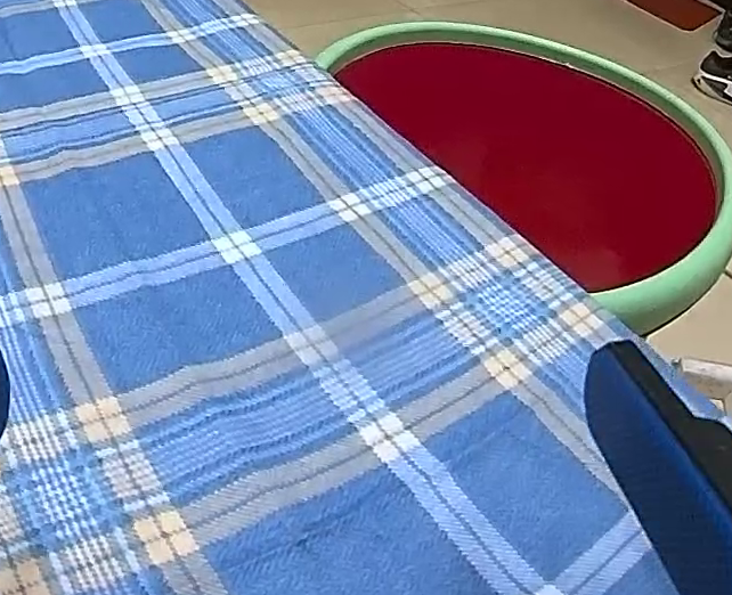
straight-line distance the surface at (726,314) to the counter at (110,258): 1105 millimetres.
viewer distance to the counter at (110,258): 218 millimetres.
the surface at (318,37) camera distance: 1547 millimetres.
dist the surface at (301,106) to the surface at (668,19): 2206 millimetres.
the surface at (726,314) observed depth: 1078 millimetres.
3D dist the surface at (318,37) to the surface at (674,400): 1585 millimetres.
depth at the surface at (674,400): 95 millimetres.
